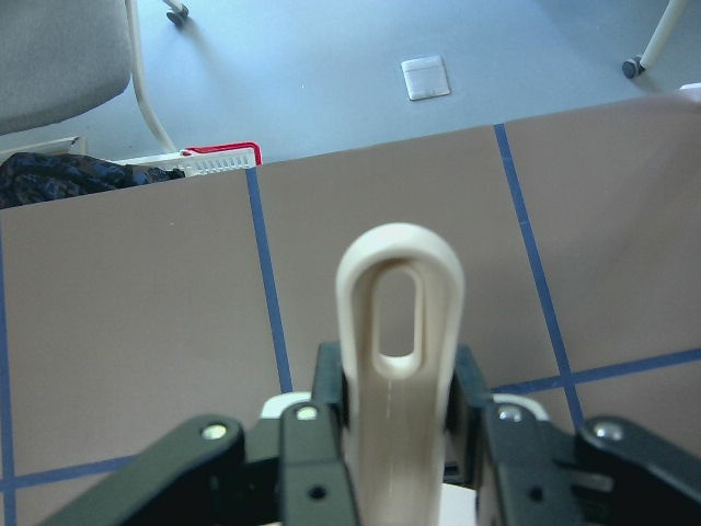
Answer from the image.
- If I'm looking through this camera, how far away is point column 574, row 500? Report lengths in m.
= 0.079
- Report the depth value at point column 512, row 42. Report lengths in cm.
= 135.4
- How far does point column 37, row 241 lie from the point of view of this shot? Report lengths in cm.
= 46.7
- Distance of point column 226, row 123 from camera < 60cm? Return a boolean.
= False
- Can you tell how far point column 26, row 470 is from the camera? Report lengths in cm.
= 42.2
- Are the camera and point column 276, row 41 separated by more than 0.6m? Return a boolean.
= True
